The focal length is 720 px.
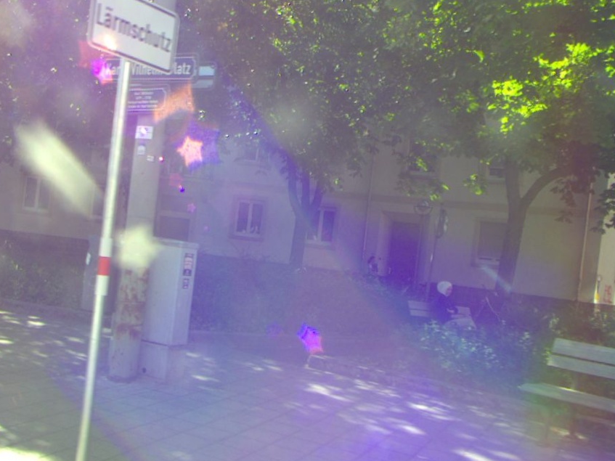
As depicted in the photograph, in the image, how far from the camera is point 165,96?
21.1ft

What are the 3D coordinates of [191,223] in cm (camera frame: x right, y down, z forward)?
(-498, -28, 3013)

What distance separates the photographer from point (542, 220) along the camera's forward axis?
2688cm

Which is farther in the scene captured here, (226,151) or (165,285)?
(226,151)

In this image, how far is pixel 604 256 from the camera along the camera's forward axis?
1030 inches

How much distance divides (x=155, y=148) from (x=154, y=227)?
723mm

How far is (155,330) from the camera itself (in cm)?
677

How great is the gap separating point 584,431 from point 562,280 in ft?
67.5

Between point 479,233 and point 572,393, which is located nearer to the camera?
point 572,393

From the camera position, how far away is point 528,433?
21.7ft

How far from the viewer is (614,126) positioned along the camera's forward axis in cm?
958

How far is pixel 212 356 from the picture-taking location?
8.41m

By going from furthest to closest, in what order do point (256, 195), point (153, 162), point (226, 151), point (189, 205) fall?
point (189, 205) → point (256, 195) → point (226, 151) → point (153, 162)

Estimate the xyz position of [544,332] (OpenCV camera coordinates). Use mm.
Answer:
(3079, 1297, 9853)

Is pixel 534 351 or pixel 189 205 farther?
pixel 189 205

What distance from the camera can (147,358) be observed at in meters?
6.78

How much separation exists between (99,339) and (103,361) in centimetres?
130

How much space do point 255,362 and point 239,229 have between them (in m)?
26.7

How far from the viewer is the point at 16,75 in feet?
35.7

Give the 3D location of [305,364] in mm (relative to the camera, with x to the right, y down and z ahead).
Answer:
(-43, 1569, 8739)

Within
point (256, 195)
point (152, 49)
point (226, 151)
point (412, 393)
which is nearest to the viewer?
point (152, 49)

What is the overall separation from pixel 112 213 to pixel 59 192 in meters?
2.41

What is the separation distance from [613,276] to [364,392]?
851 inches
